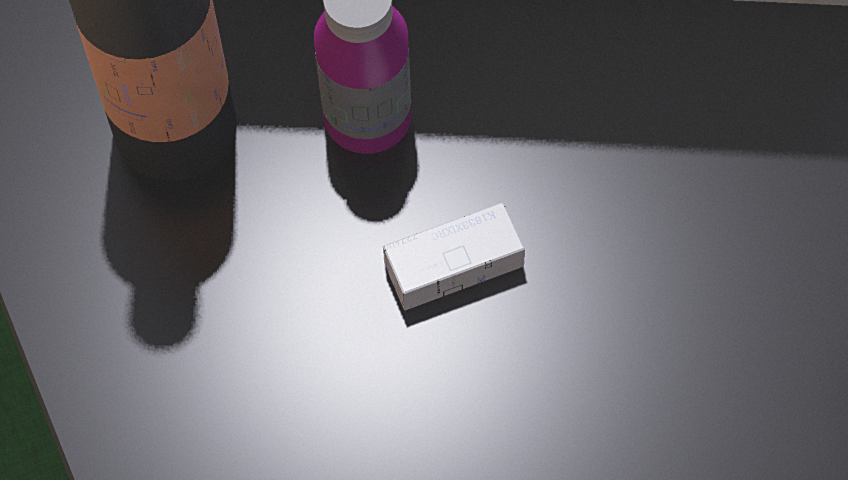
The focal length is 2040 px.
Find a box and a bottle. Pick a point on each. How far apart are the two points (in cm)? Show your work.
Box: pixel (454, 256), depth ≈ 93.8 cm
Bottle: pixel (363, 73), depth ≈ 91.7 cm
Offset across the image ≈ 9.2 cm
Depth offset = 93.8 - 91.7 = 2.1 cm
Distance = √(offset across the image² + depth offset²) = √(9.2² + 2.1²) = 9.4 cm
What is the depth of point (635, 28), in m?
1.012
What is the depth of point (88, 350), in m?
0.943
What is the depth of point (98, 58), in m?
0.888
